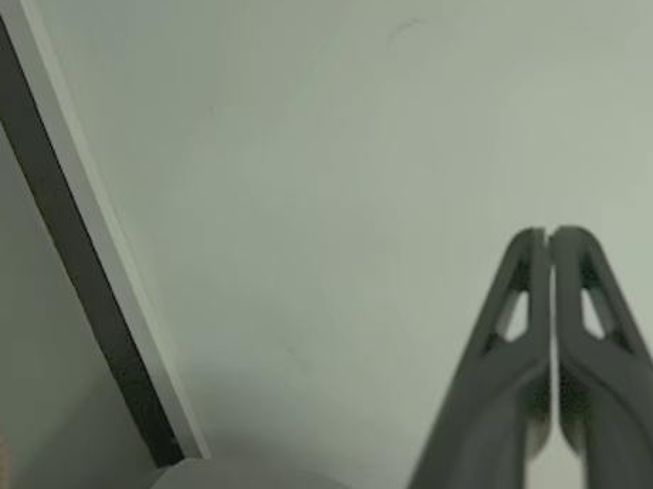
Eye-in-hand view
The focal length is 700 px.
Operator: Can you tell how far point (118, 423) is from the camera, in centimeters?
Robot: 91.2 cm
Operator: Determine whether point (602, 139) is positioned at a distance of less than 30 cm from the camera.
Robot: no
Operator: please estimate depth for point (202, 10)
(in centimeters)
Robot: 60.9 cm
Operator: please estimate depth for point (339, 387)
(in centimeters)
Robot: 82.8 cm
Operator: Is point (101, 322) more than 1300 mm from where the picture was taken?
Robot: no
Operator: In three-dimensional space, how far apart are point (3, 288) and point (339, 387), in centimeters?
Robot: 33.9 cm
